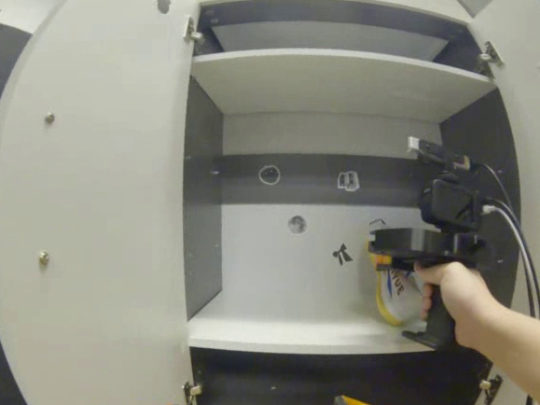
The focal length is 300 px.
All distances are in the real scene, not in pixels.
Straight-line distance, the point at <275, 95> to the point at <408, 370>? Approximately 0.676 m.
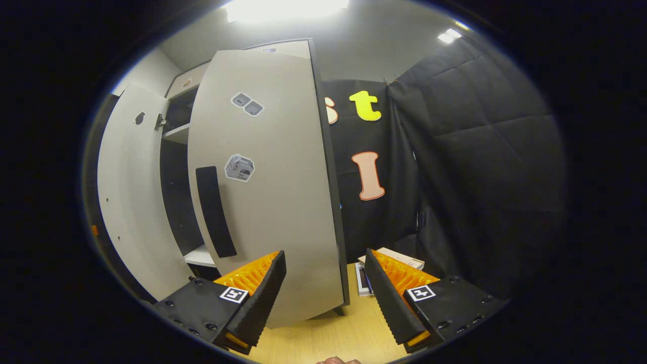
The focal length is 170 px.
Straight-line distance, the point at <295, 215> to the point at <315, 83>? Approximately 0.331 m.
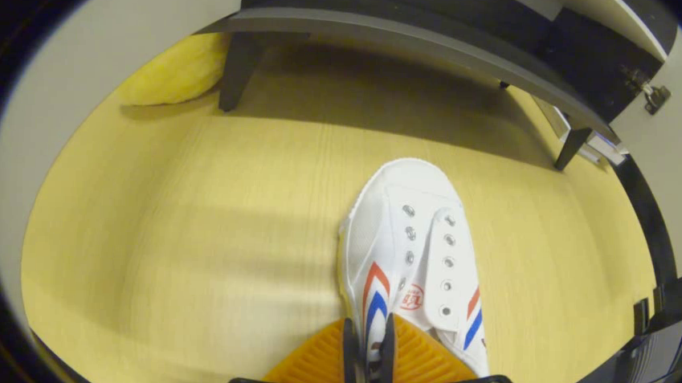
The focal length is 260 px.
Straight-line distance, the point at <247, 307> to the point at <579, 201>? Approximately 0.419 m.
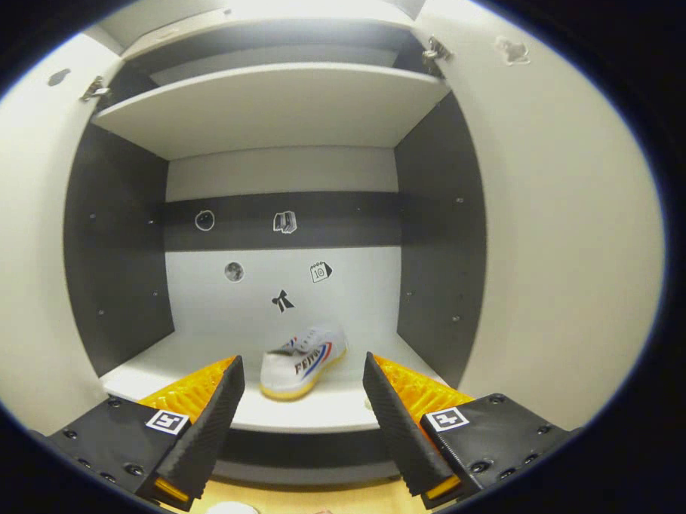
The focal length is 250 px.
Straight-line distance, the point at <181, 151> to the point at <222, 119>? Approximately 0.161 m.
